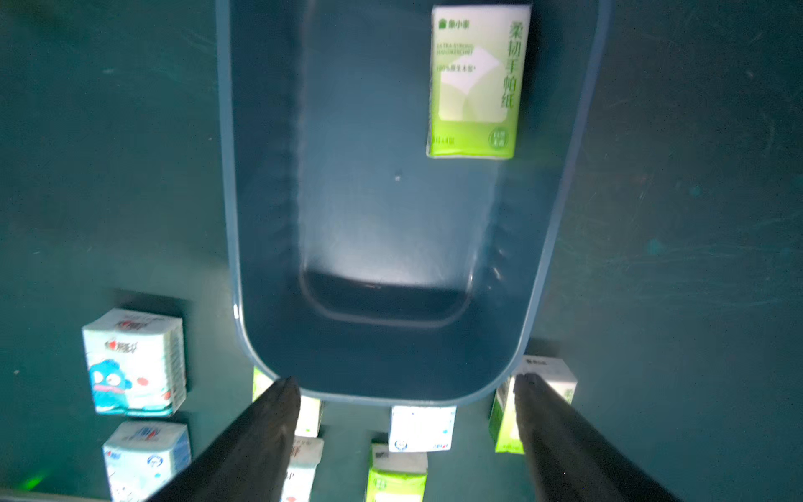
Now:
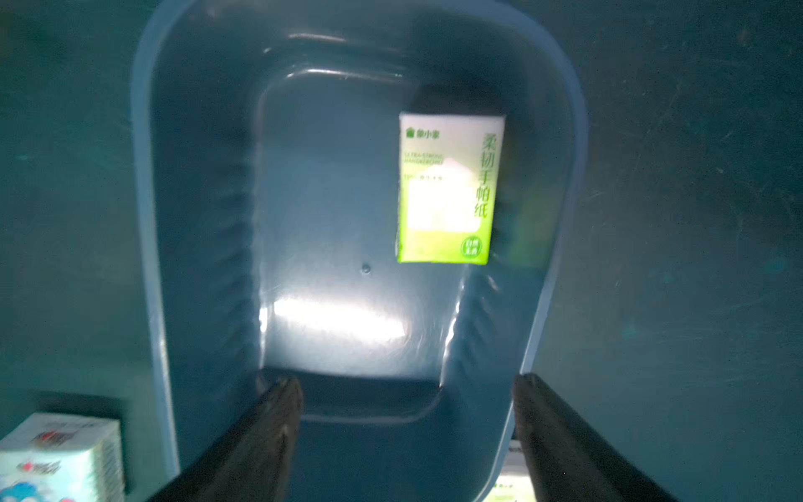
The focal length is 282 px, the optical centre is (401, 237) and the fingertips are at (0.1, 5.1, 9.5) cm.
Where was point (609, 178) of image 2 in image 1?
[634, 83]
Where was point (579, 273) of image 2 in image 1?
[604, 184]
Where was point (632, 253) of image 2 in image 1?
[658, 163]
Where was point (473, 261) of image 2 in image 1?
[500, 153]
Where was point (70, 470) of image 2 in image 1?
[146, 351]
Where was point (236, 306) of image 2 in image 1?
[283, 208]
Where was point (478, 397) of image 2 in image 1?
[501, 305]
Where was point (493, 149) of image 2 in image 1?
[519, 38]
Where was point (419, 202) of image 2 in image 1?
[450, 93]
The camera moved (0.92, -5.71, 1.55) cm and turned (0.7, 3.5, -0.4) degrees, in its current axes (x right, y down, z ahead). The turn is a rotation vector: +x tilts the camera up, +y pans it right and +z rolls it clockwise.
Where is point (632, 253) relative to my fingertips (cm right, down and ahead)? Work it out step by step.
In image 1: (658, 163)
Lens distortion: small, but non-square pixels can throw off triangulation
Depth: about 20.1 cm
Right of the camera = (x - centre x) * depth / focal length = (632 - 401) * 20.1 / 282 = 16.5 cm
Down from the camera = (y - centre y) * depth / focal length = (253 - 237) * 20.1 / 282 = 1.1 cm
From the fingertips = (right, down, depth) - fingertips = (16.5, 1.1, 20.1) - (0.1, 5.1, 9.5) = (16.4, -4.0, 10.6) cm
Is that point where the fingertips would close? no
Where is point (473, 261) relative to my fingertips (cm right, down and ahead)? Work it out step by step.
In image 1: (500, 153)
Lens distortion: small, but non-square pixels can throw off triangulation
Depth: about 15.8 cm
Right of the camera: about 4.1 cm
Down from the camera: about 1.2 cm
From the fingertips = (right, down, depth) - fingertips = (4.1, 1.2, 15.8) - (0.1, 5.1, 9.5) = (4.0, -3.9, 6.3) cm
Is that point where the fingertips would close? no
